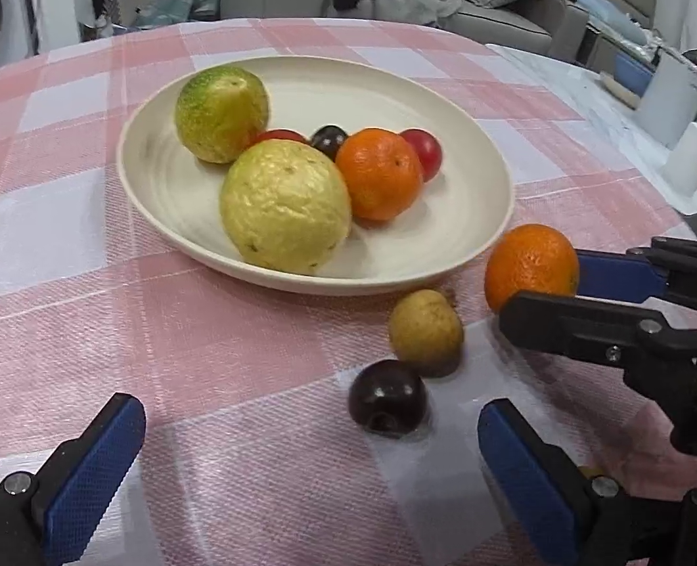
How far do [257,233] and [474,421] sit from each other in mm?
101

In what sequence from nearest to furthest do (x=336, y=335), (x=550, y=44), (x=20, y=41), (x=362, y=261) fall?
(x=336, y=335) → (x=362, y=261) → (x=20, y=41) → (x=550, y=44)

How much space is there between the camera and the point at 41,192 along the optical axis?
0.543 ft

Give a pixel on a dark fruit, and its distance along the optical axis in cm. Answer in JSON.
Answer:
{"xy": [329, 137], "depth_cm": 18.4}

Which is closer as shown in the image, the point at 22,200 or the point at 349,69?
the point at 22,200

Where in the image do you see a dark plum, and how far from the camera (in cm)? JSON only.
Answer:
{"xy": [387, 397], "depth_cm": 11.6}

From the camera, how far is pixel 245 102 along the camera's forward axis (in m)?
0.161

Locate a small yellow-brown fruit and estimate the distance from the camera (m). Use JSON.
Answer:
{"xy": [425, 333], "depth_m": 0.131}

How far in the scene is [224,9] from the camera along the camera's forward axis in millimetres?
1213

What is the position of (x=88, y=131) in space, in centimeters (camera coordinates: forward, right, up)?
(20.4, -16.2, 9.7)

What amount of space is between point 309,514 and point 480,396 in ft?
0.247

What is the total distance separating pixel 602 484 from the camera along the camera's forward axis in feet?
0.221

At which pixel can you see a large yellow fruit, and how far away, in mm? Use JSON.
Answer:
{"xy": [284, 205], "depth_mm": 123}

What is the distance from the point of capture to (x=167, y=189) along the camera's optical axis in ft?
0.569

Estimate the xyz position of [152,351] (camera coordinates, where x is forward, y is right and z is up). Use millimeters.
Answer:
(130, -69, -25)

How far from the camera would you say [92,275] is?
5.62 inches

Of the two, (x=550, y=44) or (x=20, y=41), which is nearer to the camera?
(x=20, y=41)

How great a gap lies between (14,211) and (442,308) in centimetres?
21.0

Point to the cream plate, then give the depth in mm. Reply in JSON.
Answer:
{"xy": [163, 185], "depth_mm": 174}

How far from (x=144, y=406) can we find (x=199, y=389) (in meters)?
0.020

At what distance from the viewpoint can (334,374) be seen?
13.9cm

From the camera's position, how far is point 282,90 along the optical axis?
243 millimetres

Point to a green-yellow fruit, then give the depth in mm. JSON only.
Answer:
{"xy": [223, 112], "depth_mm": 159}
